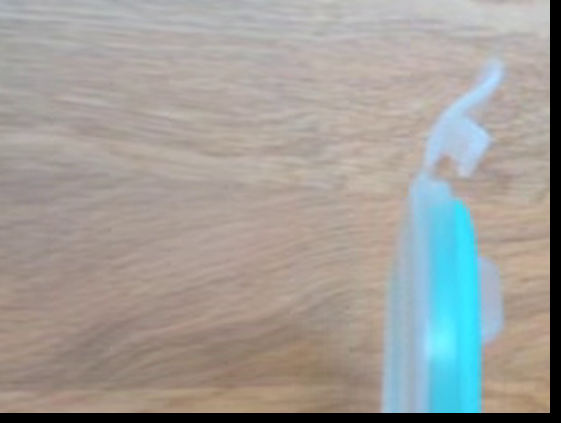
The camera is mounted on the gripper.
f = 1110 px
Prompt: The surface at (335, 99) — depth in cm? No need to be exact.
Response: around 30 cm

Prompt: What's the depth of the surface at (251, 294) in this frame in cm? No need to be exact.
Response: around 28 cm

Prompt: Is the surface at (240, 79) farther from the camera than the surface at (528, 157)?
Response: no

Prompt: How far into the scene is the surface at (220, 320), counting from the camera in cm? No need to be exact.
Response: around 27 cm

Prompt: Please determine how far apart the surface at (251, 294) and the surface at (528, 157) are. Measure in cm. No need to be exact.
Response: around 10 cm

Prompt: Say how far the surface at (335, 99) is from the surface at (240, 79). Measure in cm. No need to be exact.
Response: around 3 cm

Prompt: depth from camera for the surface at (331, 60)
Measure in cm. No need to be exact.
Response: around 30 cm

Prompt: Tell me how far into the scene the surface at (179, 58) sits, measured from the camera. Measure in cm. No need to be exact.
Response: around 28 cm

